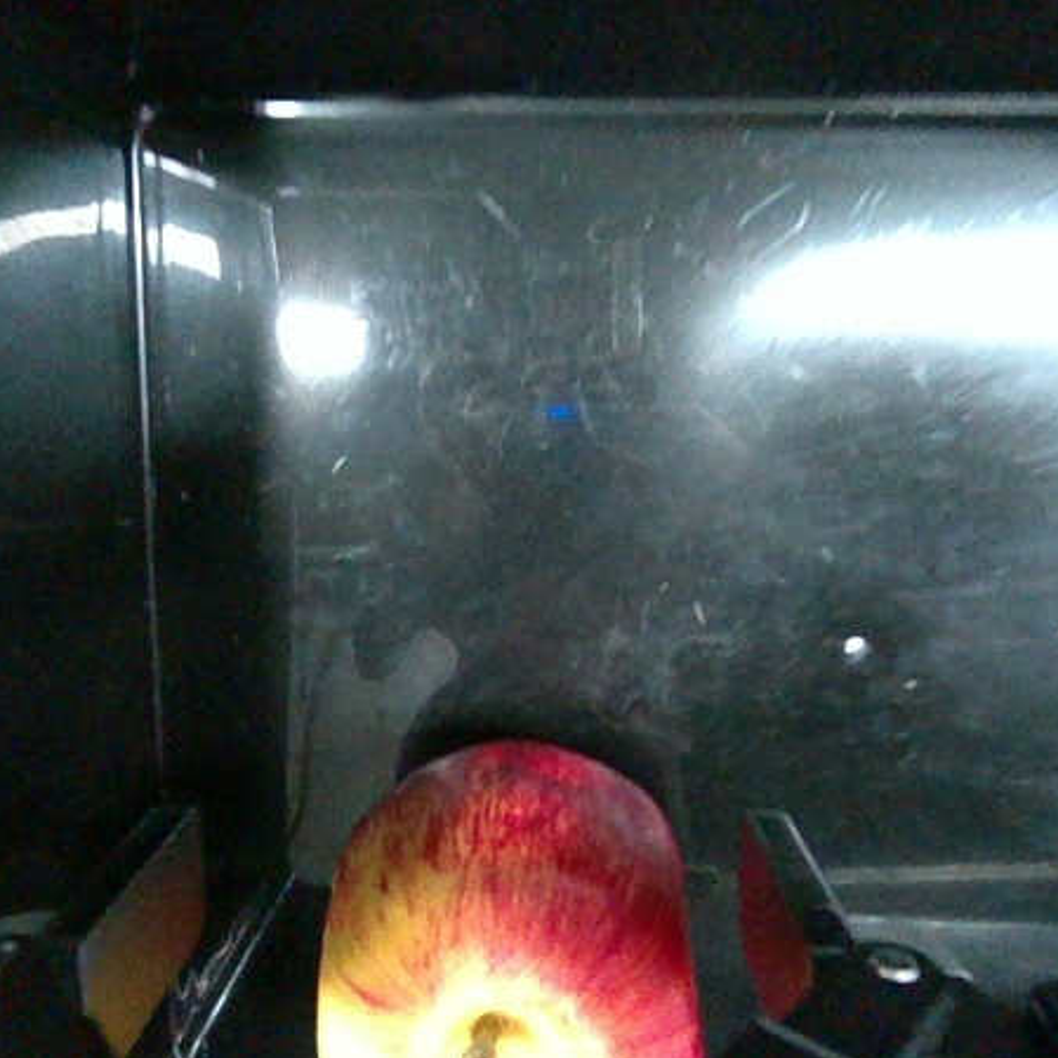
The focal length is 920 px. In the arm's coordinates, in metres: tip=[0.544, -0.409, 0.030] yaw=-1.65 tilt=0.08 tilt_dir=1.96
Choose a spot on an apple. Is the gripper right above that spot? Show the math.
Apple: at (507, 931)
Going straight down, the gripper lands at: (470, 862)
Offset right in the picture ≈ 0.010 m
Offset up in the picture ≈ 0.006 m (as if seen from straight overhead; perspective puts the point's pixel below the landing spot)
Picture right, in the arm's axes = (cos(yaw), sin(yaw)) = (cos(-1.65), sin(-1.65)) = (-0.079, -0.997)
Picture up, in the arm's axes = (-sin(yaw), cos(yaw)) = (0.997, -0.079)
Move = offset right × picture right + offset up × picture up = 0.010 × (-0.079, -0.997) + 0.006 × (0.997, -0.079) = (0.005, -0.010) m
Target = tip + move = (0.544, -0.409) + (0.005, -0.010) = (0.549, -0.419) m
Length of the move = √(0.005² + (-0.010)²) = 0.011 m
Lined up (within 0.02 m)? 0.011 < 0.02, so yes
